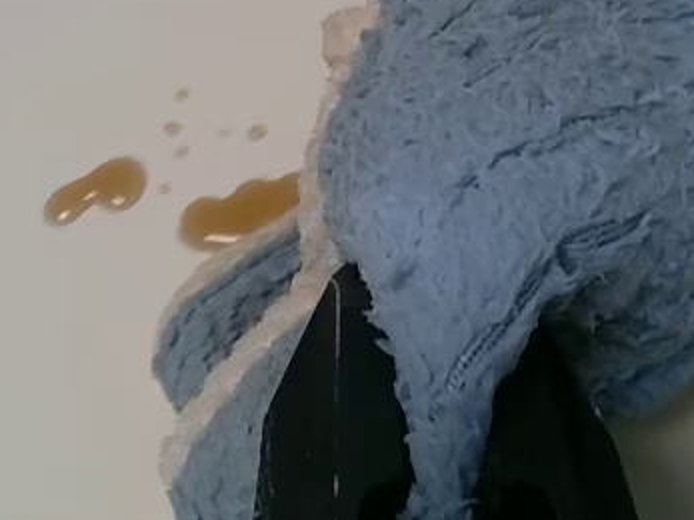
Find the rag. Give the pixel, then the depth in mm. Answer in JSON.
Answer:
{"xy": [527, 167], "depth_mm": 89}

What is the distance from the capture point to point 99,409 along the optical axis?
14.5cm

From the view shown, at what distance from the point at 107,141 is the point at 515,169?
0.371 feet

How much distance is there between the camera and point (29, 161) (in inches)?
6.94

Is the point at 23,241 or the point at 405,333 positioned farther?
the point at 23,241

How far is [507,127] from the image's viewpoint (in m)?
0.090

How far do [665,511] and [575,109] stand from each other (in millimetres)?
66

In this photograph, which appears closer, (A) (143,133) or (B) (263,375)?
(B) (263,375)

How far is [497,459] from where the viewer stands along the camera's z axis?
0.082 meters

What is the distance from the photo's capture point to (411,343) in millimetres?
88

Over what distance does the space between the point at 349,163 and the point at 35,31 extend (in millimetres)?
135

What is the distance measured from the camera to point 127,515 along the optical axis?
5.29 inches

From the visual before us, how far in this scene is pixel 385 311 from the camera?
0.091m

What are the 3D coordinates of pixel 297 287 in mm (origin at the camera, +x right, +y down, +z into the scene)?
(-7, 4, 114)

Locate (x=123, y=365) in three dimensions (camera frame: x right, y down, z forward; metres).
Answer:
(-0.042, 0.019, 0.148)

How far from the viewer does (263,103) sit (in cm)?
17.0

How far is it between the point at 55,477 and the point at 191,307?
1.82 inches

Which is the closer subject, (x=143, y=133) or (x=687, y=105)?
(x=687, y=105)
